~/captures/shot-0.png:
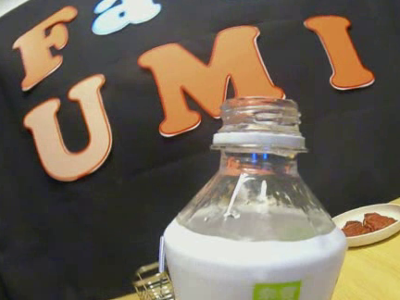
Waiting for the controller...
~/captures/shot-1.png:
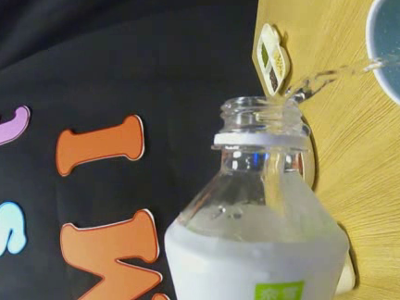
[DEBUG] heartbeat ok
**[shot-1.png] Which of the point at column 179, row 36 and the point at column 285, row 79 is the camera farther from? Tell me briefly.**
The point at column 179, row 36 is farther.

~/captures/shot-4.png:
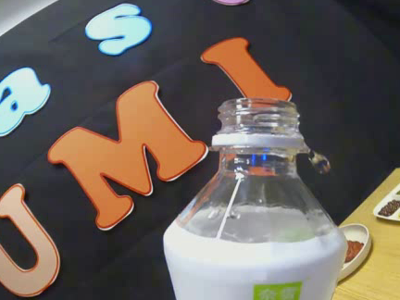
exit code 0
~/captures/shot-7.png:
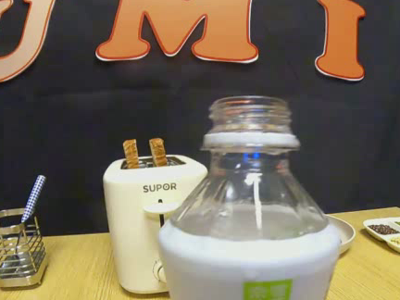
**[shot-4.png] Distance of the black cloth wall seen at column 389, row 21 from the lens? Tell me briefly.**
The depth is 35.8 inches.

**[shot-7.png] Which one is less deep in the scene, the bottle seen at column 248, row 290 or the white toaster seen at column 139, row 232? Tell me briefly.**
The bottle, by the look of it.

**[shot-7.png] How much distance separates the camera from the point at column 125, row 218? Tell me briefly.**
That's 11.8 inches.

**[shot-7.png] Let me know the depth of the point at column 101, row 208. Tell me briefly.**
The point at column 101, row 208 sits about 23.8 inches away.

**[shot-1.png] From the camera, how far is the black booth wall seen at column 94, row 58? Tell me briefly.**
I'd estimate 40.8 inches.

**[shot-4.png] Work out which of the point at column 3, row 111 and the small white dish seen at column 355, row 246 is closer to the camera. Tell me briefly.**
That would be the small white dish seen at column 355, row 246.

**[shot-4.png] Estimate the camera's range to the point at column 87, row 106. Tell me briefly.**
The depth is 31.6 inches.

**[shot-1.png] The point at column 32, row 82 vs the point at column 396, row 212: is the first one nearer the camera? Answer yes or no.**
No

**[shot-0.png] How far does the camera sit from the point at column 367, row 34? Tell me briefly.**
32.6 inches, roughly.

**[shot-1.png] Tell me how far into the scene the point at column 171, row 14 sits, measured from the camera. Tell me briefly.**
I'd estimate 42.0 inches.

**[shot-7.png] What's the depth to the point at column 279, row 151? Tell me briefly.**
Approximately 3.5 inches.

